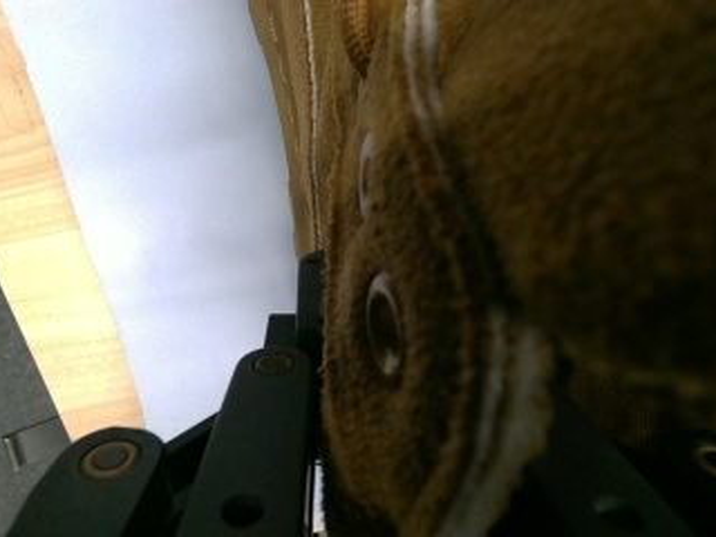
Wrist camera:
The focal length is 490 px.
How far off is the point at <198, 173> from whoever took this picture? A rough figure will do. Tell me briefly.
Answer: The estimated depth of the point at <198, 173> from the camera is 0.17 m.
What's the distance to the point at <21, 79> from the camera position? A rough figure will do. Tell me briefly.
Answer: In this image, the depth of the point at <21, 79> is roughly 0.17 m.
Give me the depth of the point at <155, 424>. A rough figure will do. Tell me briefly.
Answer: In this image, the depth of the point at <155, 424> is roughly 0.21 m.
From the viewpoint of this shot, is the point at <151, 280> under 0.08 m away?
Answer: No.
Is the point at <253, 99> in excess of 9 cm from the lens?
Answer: Yes.
